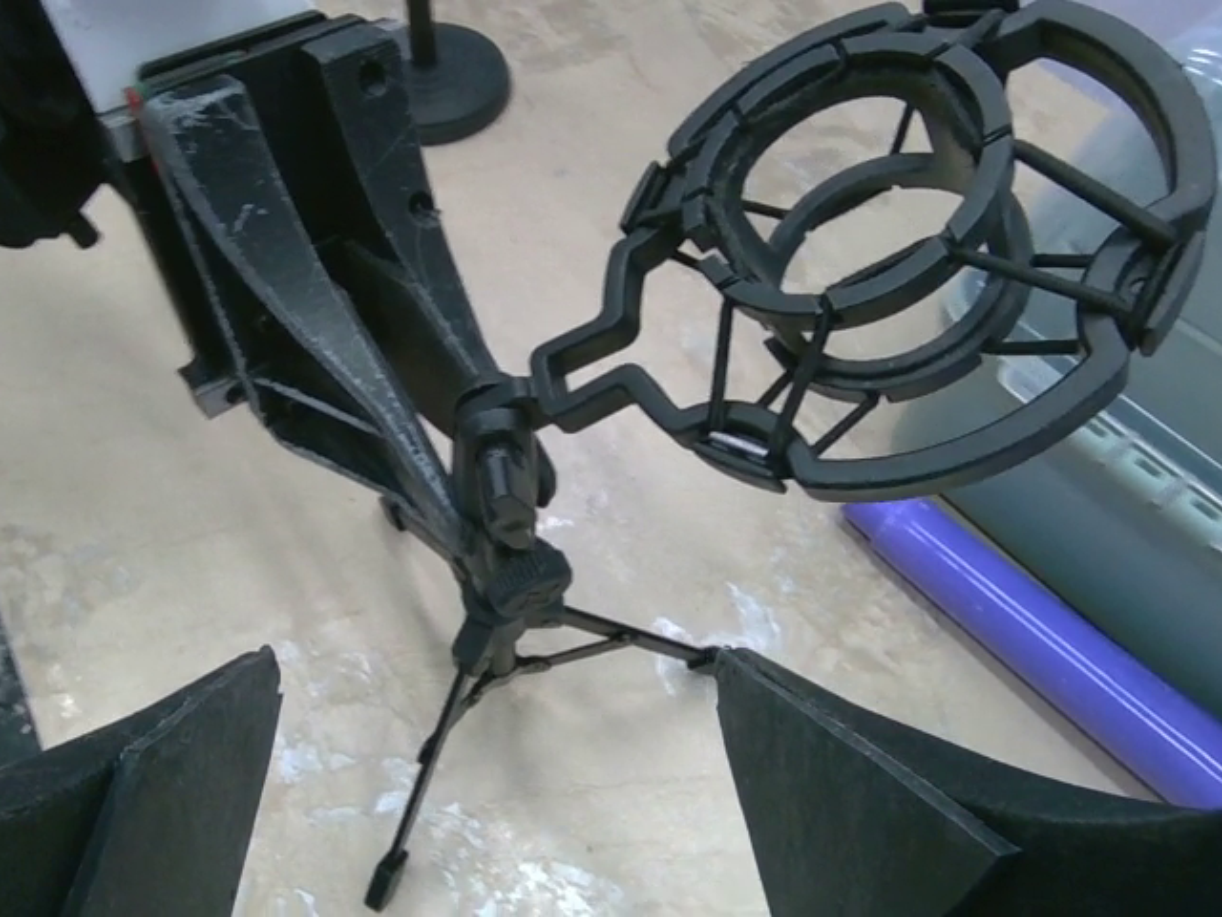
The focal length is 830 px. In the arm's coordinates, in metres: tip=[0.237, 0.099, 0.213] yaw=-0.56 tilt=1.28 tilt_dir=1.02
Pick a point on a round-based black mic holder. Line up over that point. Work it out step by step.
Round-based black mic holder: pixel (930, 58)
Going straight down, the gripper lands at: (508, 834)
Error right in the picture ≈ 0.073 m
Error up in the picture ≈ 0.080 m
Picture right, in the arm's axes = (cos(yaw), sin(yaw)) = (cos(-0.56), sin(-0.56)) = (0.847, -0.531)
Picture up, in the arm's axes = (-sin(yaw), cos(yaw)) = (0.531, 0.847)
Move = error right × picture right + error up × picture up = 0.073 × (0.847, -0.531) + 0.080 × (0.531, 0.847) = (0.104, 0.029) m
New position = tip + move = (0.237, 0.099) + (0.104, 0.029) = (0.341, 0.128) m
Distance to move = √(0.104² + 0.029²) = 0.108 m
Already lined up (within 0.02 m)? 0.108 ≥ 0.02, so no
